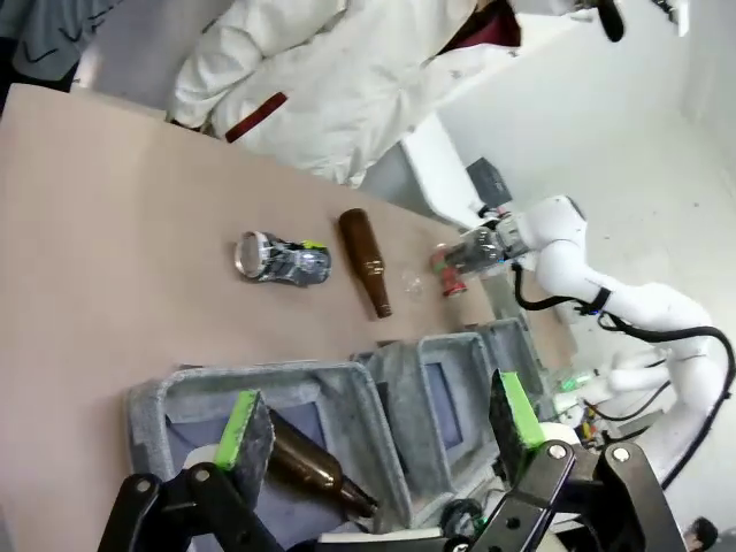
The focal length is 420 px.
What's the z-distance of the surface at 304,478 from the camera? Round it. About 40 centimetres
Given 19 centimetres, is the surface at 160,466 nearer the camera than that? No
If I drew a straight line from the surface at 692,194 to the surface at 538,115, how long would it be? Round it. About 150 centimetres
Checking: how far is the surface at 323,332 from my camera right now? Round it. About 58 centimetres
